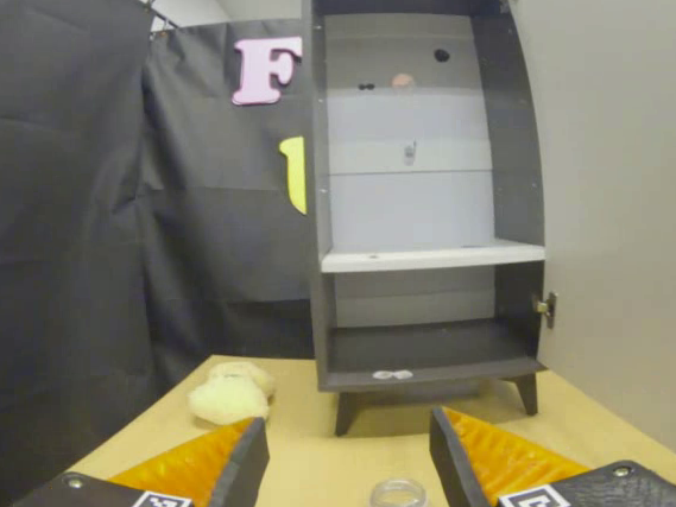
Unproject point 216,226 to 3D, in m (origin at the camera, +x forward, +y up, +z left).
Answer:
(1.135, 0.092, 0.376)

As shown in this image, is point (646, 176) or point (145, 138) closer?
point (646, 176)

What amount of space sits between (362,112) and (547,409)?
0.740 meters

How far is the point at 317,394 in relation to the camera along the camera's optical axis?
74.5 cm

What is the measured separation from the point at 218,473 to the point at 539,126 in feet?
1.954

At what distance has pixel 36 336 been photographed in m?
0.710

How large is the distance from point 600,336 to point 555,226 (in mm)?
199

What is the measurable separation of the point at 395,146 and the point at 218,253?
68.5 cm

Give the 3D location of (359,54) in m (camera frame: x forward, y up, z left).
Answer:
(0.687, 0.467, -0.045)

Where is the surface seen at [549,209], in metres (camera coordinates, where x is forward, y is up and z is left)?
(0.497, 0.068, -0.312)

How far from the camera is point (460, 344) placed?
63.9cm

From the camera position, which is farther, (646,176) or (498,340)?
(498,340)

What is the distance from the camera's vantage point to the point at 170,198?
110.6cm

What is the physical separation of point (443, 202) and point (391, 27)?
1.478 feet

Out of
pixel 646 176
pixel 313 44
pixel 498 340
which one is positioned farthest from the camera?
pixel 498 340

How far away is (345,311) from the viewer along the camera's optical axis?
76.5 cm

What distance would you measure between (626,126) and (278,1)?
9.844 ft

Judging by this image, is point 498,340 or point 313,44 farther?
point 498,340

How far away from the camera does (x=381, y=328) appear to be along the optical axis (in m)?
0.755

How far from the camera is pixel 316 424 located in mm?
633

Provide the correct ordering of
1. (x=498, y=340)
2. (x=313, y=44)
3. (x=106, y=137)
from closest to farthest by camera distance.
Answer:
(x=313, y=44) → (x=498, y=340) → (x=106, y=137)

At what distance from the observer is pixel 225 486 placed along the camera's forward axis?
103 millimetres

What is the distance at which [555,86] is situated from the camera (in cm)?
41.3
